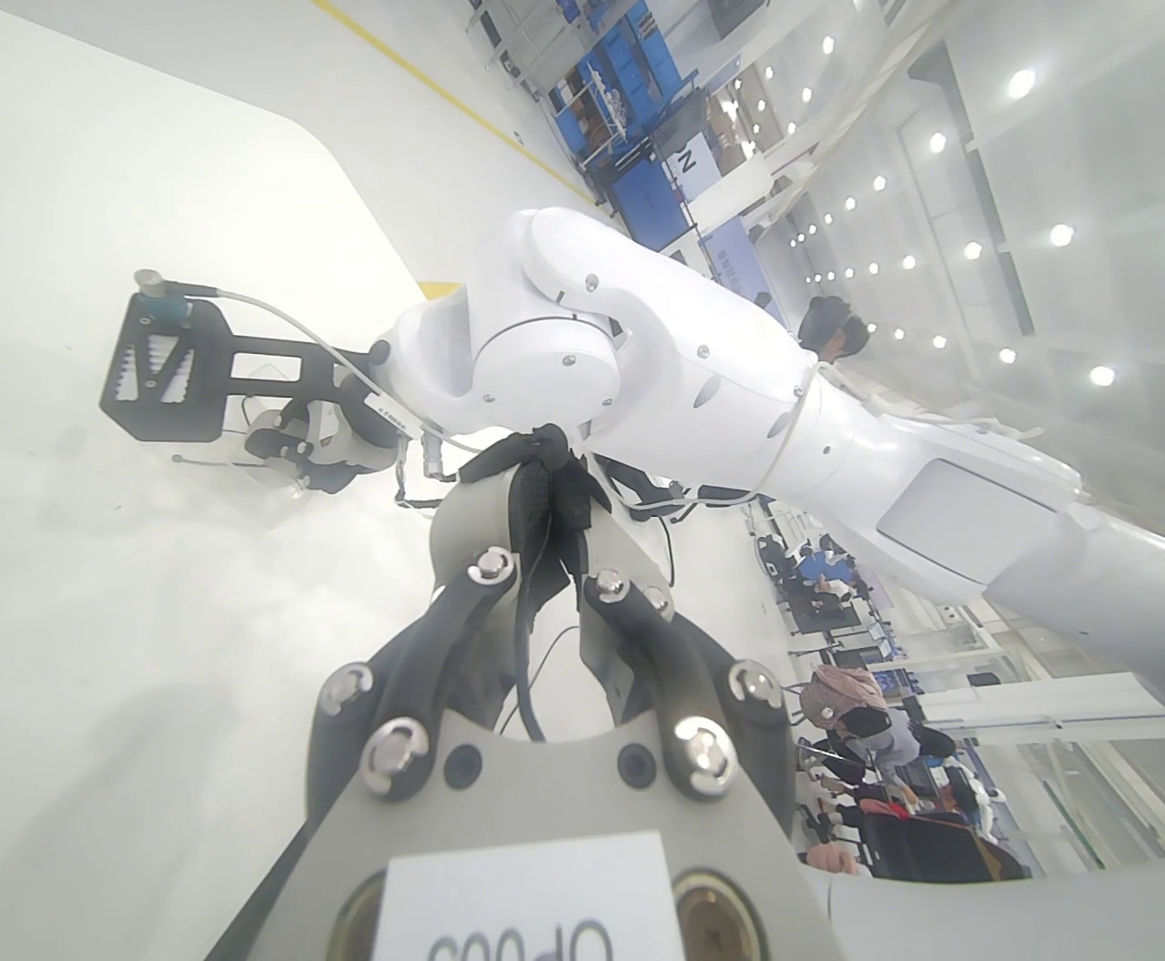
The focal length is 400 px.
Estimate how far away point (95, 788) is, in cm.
20.9
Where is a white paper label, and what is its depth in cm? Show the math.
Location: (588, 899)
Edges: (384, 896), (672, 896)
Apparent size = 672 - 384 = 288 px
True size ~ 3.4 cm
Depth = focal length * true size / apparent size = 400 * 3.4 / 288 = 4.7 cm
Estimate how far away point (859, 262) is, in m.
5.951
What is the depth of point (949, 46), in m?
4.031
